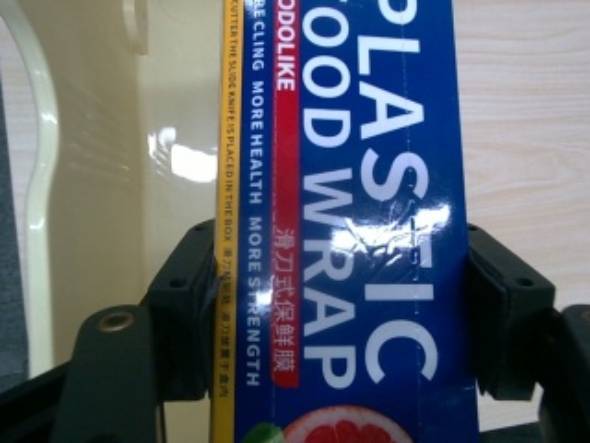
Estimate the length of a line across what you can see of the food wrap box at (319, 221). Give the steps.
True span ~ 5.4 cm
Edge pixels: (218, 221), (465, 221)
Span in the image = 465 - 218 = 247 px
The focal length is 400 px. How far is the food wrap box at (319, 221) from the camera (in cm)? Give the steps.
Distance = focal length * true span / span in the image = 400 * 5.4 / 247 = 8.7 cm
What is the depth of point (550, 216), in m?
0.39
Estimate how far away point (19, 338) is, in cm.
97.3
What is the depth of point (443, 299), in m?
0.09
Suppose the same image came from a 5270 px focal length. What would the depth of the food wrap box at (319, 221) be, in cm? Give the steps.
Distance = focal length * true span / span in the image = 5270 * 5.4 / 247 = 115.2 cm
